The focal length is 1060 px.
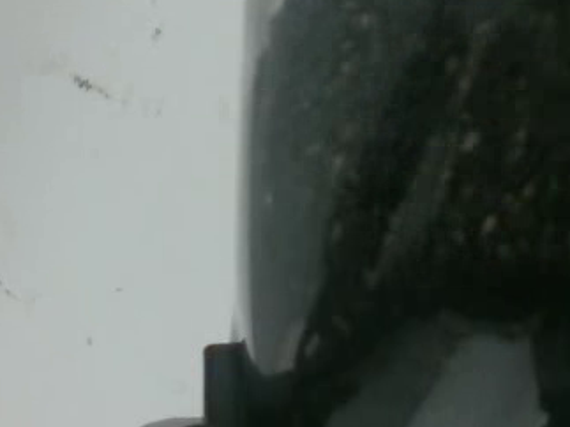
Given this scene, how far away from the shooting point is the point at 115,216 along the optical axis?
505 mm

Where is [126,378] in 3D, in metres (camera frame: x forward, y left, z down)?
(0.474, 0.071, 0.074)

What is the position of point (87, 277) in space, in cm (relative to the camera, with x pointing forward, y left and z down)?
(51.1, 9.6, 3.1)

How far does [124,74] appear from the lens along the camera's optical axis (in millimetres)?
522

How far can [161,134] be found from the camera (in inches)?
19.37

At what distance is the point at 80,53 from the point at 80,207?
8.6 cm

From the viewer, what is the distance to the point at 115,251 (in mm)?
500

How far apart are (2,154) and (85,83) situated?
0.261 feet

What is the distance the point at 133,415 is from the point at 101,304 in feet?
0.196

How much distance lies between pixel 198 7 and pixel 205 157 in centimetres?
7.5

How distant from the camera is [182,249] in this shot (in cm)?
46.4

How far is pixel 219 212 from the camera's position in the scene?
45.2cm

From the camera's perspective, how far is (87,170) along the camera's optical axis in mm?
530

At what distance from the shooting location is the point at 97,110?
534 mm

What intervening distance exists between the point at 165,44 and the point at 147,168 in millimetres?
60

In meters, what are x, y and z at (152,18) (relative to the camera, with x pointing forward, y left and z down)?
(0.515, 0.064, -0.095)

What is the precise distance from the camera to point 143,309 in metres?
0.476
